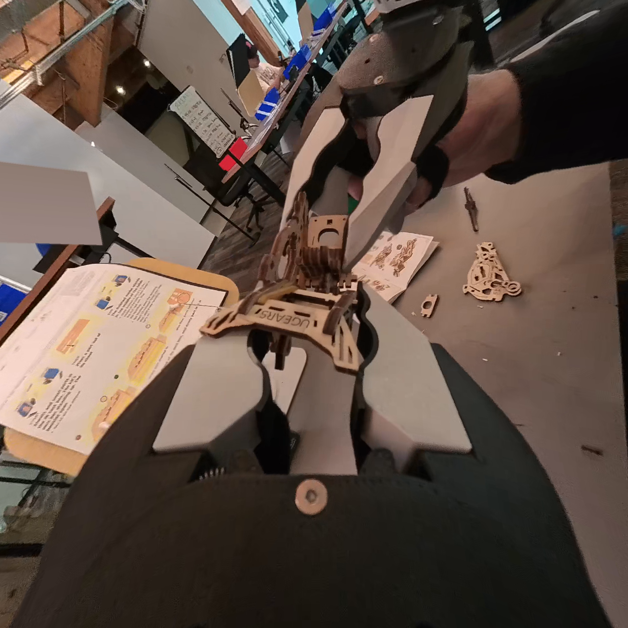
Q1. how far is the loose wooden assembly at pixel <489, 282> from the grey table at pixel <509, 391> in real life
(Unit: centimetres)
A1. around 13.4 cm

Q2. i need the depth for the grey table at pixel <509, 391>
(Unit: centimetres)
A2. around 26.2 cm

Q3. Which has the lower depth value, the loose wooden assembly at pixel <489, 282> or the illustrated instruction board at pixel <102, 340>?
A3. the loose wooden assembly

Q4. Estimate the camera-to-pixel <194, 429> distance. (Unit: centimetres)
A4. around 6.5 cm

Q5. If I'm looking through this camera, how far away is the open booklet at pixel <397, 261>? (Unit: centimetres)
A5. around 44.3 cm

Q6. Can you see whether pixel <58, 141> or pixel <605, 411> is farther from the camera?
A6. pixel <58, 141>

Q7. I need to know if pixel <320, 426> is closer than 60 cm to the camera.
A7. yes

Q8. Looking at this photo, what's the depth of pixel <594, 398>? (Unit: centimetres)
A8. around 22.0 cm

